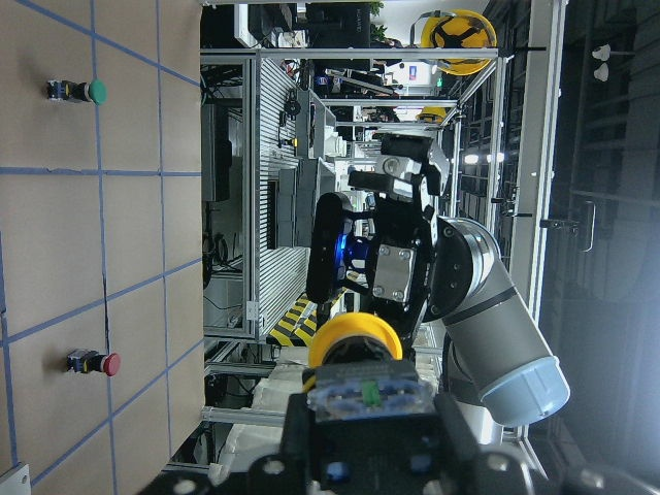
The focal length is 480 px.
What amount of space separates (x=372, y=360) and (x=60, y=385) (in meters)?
0.81

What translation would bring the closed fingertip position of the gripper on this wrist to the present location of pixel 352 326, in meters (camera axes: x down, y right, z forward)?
(-0.024, -0.004, 0.047)

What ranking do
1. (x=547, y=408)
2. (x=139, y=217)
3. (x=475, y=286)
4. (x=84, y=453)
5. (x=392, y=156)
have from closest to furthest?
(x=392, y=156) < (x=475, y=286) < (x=547, y=408) < (x=84, y=453) < (x=139, y=217)

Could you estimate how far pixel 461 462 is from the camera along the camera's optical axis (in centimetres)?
11.8

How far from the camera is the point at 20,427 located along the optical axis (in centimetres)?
71.3

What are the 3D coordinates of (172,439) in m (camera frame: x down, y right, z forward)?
(0.502, -0.420, 1.237)

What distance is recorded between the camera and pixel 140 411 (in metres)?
1.07

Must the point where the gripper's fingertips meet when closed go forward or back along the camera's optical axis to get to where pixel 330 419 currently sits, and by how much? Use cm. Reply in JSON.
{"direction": "back", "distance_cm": 2.6}

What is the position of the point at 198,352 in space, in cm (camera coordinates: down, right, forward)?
(30.7, -39.5, 138.7)

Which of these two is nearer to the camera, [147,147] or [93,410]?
[93,410]

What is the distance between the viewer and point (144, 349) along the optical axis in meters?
1.08

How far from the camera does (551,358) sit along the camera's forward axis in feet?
1.36

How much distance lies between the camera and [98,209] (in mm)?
880

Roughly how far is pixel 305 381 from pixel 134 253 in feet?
3.10

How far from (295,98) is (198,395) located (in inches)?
47.61

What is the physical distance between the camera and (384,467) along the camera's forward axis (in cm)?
13.3

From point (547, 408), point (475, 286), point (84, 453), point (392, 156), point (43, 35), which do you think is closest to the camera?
point (392, 156)

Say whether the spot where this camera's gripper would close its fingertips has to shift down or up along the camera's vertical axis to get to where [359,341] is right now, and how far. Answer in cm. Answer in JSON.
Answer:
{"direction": "up", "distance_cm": 2.0}

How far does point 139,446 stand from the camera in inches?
42.19

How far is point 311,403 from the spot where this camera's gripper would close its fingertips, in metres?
0.03

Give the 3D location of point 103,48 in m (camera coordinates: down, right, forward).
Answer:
(-0.361, -0.421, 0.868)

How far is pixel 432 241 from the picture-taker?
265mm

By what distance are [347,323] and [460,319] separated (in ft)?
0.78

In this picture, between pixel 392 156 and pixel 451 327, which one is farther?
pixel 451 327

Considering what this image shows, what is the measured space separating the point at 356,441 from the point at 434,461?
0.02 metres

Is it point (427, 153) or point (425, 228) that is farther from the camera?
point (425, 228)

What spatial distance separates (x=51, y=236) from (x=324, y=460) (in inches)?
30.51
